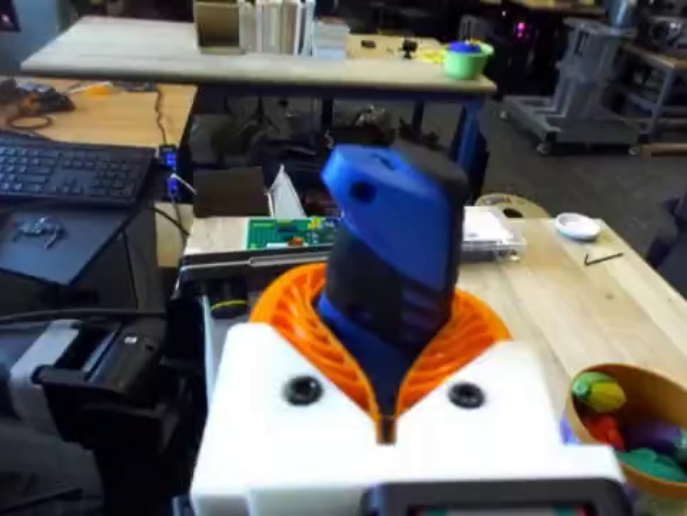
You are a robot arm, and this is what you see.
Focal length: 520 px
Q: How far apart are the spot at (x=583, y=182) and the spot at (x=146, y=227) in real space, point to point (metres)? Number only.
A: 2.75
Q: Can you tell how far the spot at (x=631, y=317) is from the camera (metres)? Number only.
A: 0.71
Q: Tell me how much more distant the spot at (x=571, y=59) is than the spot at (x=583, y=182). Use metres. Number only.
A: 0.50
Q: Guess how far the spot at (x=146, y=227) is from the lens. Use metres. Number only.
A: 0.92
